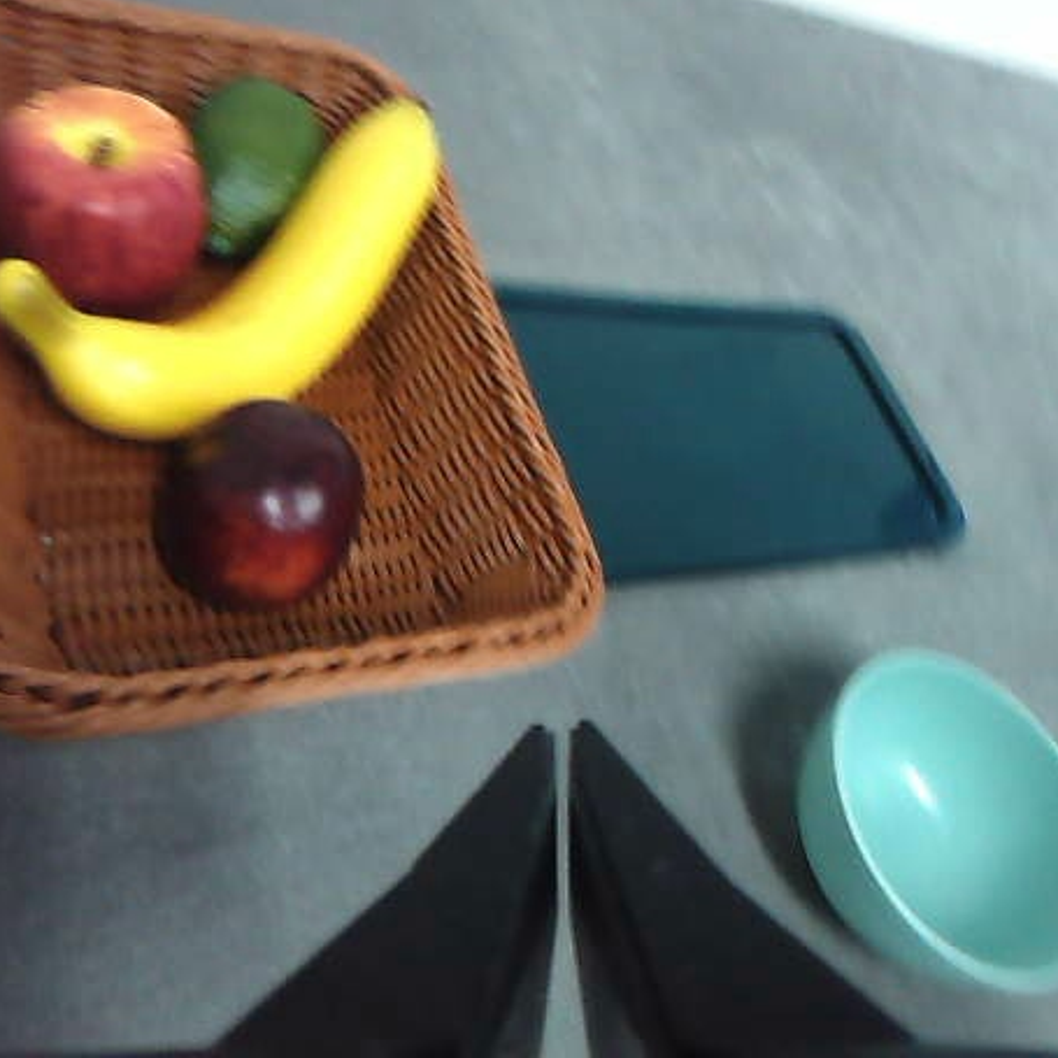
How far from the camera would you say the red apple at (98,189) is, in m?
About 0.332 m.
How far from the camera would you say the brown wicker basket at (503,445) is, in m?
About 0.378 m.
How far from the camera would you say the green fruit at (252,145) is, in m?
About 0.391 m.
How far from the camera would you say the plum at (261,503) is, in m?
About 0.308 m.
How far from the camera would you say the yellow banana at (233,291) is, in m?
About 0.372 m.
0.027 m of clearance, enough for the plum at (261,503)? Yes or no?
No.
